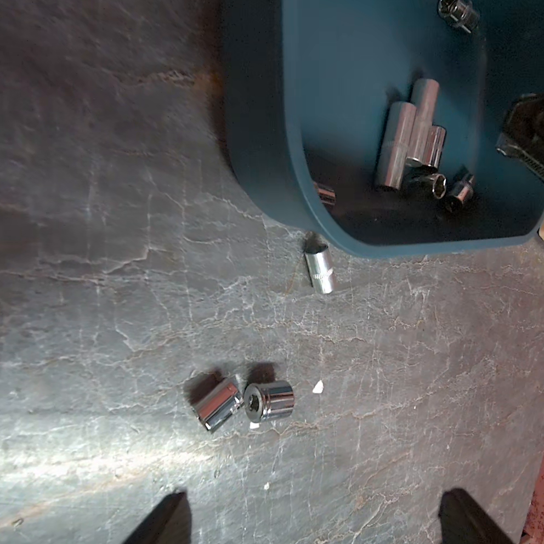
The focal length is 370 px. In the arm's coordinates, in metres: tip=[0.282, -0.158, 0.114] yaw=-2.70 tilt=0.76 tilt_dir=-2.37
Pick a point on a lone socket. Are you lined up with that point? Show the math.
Lone socket: at (321, 270)
Going straight down, the gripper lands at: (164, 374)
Error right in the picture ~ 0.086 m
Error up in the picture ~ 0.038 m
Picture right, in the arm's axes = (cos(yaw), sin(yaw)) = (cos(-2.70), sin(-2.70)) = (-0.904, -0.427)
Picture up, in the arm's axes = (-sin(yaw), cos(yaw)) = (0.427, -0.904)
Move = error right * picture right + error up * picture up = 0.086 * (-0.904, -0.427) + 0.038 * (0.427, -0.904) = (-0.062, -0.071) m
New position = tip + move = (0.282, -0.158) + (-0.062, -0.071) = (0.220, -0.229) m
Length of the move = sqrt((-0.062)**2 + (-0.071)**2) = 0.094 m
Lined up (within 0.02 m)? 0.094 >= 0.02, so no
